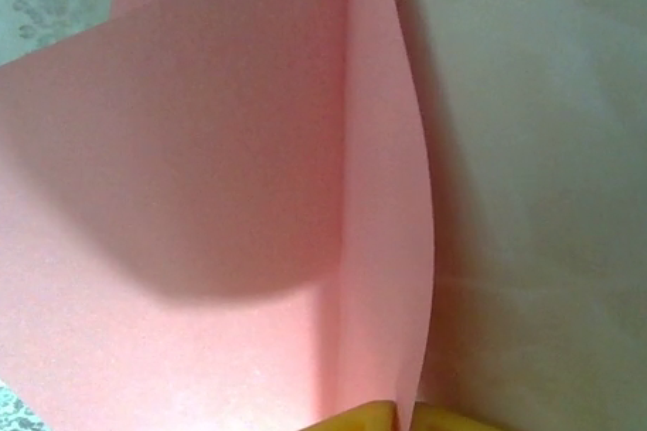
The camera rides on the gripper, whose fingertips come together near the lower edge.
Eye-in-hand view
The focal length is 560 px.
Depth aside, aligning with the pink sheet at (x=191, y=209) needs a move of 0.04 m left and 0.03 m up.
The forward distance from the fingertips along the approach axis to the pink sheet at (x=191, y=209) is 0.03 m.
